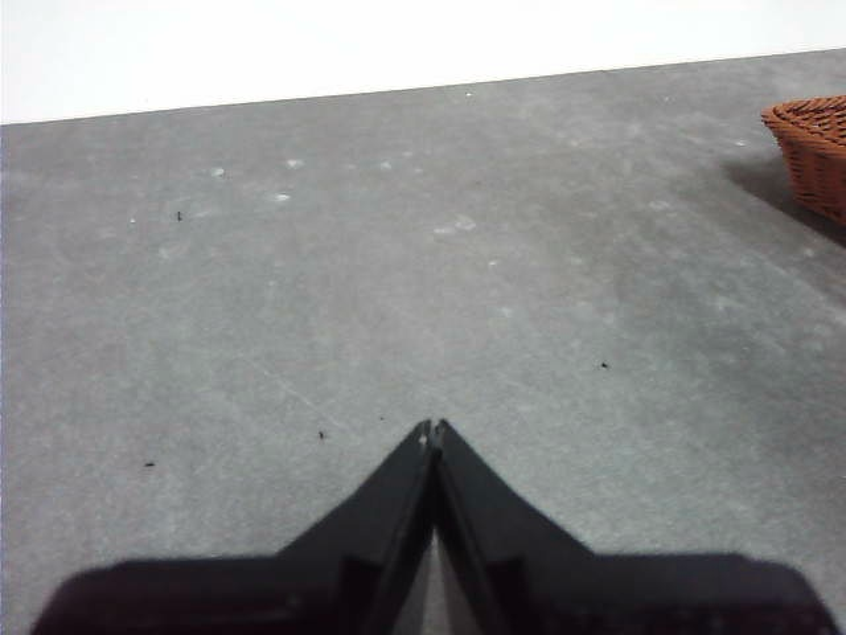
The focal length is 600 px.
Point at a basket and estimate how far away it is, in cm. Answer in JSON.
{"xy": [813, 147], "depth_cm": 40.6}
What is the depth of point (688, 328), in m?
0.336
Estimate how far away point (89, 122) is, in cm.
62.4
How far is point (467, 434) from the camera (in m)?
0.271
